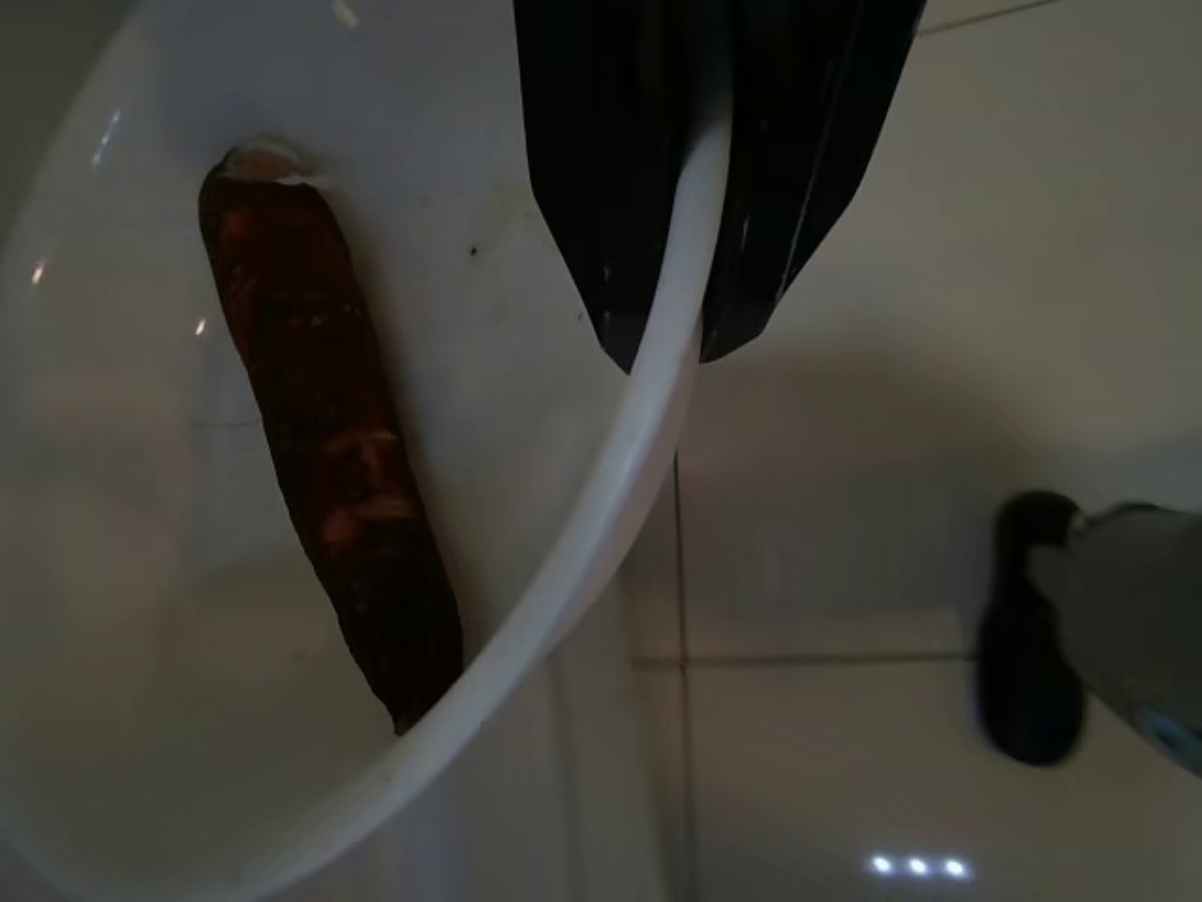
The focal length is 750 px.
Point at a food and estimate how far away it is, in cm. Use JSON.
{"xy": [277, 248], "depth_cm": 14.3}
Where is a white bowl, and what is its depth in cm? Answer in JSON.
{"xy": [153, 592], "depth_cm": 16.5}
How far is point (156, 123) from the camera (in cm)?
16.9
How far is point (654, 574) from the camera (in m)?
0.624
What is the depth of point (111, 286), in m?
0.181
